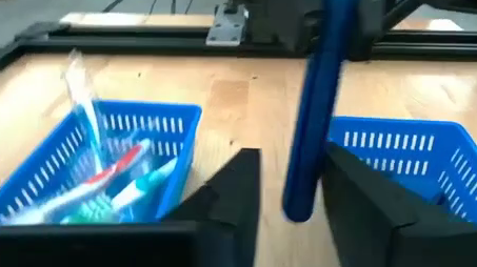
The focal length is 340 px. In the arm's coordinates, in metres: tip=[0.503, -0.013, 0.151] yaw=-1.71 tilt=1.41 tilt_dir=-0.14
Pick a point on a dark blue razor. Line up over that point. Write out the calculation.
Dark blue razor: at (326, 60)
Spot straight below the gripper: (288, 154)
Gap right in the image ~ 0.008 m
Gap up in the image ~ -0.007 m (measured in the arm's xy plane; from this camera angle, the point appears above the landing spot)
Image right, in the arm's axes = (cos(yaw), sin(yaw)) = (cos(-1.71), sin(-1.71)) = (-0.139, -0.990)
Image up, in the arm's axes = (-sin(yaw), cos(yaw)) = (0.990, -0.139)
Move = gap right * image right + gap up * image up = 0.008 * (-0.139, -0.990) + (-0.007) * (0.990, -0.139) = (-0.008, -0.007) m
Goal = tip + move = (0.503, -0.013) + (-0.008, -0.007) = (0.495, -0.020) m
Length of the move = sqrt((-0.008)**2 + (-0.007)**2) = 0.011 m
Lined up before the move (within 0.02 m)? 0.011 < 0.02, so yes
